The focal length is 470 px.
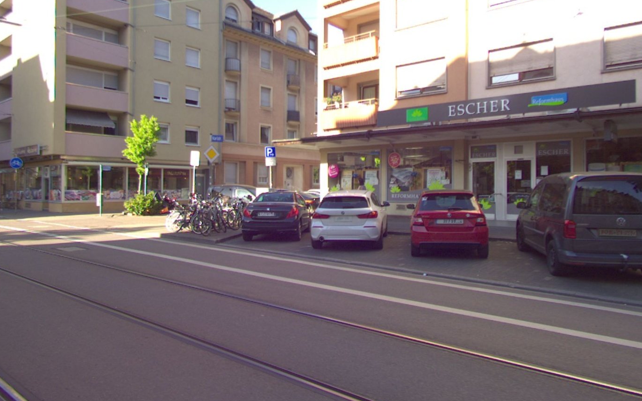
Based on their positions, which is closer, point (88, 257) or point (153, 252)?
point (88, 257)

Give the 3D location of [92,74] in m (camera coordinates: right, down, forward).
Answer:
(-14.51, -7.76, 29.06)

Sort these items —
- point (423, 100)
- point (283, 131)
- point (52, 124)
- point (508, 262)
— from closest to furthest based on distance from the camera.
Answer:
point (508, 262) < point (423, 100) < point (52, 124) < point (283, 131)

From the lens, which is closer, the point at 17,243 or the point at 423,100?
the point at 17,243

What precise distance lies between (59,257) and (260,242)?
5.19 m

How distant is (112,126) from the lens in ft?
93.7

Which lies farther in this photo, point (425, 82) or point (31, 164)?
point (31, 164)

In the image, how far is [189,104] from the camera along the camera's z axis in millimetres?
36715

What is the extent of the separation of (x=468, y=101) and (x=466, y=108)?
2329 millimetres

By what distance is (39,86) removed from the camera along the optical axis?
27.2 metres

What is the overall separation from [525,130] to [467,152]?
2280 mm

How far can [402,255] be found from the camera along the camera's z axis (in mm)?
10646

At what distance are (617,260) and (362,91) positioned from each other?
16.7 m

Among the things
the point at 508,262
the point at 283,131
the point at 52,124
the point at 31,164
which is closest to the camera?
the point at 508,262

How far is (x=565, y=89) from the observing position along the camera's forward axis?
1345cm

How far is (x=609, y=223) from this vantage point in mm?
7625

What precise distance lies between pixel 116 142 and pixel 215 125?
769 centimetres

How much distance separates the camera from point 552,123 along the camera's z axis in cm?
1405

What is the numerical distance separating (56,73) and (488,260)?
1018 inches

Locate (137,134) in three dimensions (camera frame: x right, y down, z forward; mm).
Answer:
(-10594, -3689, 26575)

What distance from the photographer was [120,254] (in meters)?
11.0

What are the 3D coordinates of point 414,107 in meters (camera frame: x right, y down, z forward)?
(3.72, -3.63, 18.46)

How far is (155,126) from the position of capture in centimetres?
2708
